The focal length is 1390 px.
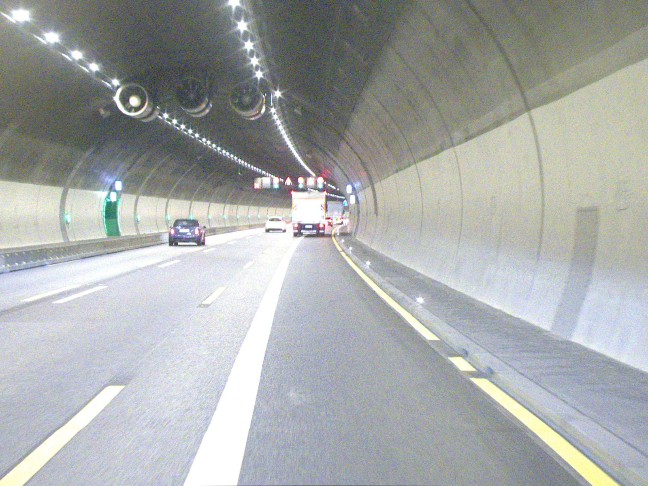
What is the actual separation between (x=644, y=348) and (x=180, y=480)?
21.9 ft

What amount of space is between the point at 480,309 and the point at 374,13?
917 cm

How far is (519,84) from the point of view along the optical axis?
67.8 ft

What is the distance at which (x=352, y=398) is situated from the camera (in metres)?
11.9

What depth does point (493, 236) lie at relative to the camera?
26080 millimetres

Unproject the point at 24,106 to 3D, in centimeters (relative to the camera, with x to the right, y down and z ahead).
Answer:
(-1165, -527, 5396)

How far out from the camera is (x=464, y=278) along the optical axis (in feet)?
95.0

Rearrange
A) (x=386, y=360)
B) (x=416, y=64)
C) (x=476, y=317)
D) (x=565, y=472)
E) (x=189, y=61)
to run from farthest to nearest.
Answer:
(x=189, y=61)
(x=416, y=64)
(x=476, y=317)
(x=386, y=360)
(x=565, y=472)

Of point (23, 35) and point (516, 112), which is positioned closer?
point (516, 112)

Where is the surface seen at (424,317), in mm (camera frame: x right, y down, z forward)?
(1565, 1152, 21685)

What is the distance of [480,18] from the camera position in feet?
67.3

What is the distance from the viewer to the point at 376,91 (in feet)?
136

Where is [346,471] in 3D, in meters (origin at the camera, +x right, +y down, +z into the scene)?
(0.14, 1.39, 8.49)

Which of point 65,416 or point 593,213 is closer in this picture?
point 65,416

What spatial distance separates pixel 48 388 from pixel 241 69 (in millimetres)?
50599

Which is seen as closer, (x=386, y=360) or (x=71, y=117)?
(x=386, y=360)

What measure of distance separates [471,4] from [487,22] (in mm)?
351

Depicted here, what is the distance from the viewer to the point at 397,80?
3488 centimetres

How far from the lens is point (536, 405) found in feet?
37.8

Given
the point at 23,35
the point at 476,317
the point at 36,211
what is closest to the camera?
the point at 476,317

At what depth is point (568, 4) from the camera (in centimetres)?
1561

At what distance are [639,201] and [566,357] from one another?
6.04ft

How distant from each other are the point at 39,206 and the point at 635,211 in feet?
179
